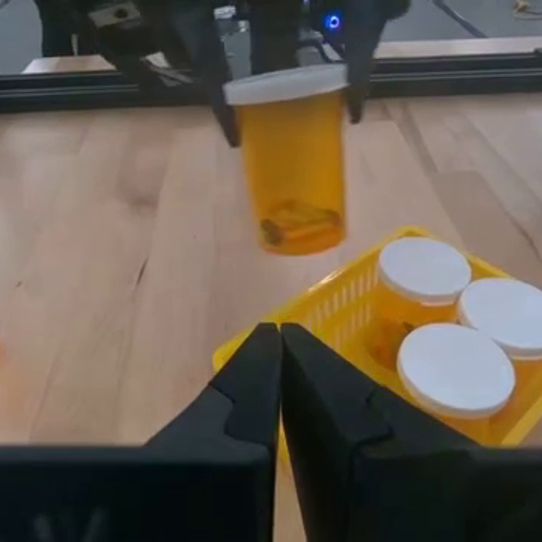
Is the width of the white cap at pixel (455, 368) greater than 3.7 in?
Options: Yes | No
No
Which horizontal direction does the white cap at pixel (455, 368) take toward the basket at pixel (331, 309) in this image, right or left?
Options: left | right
left
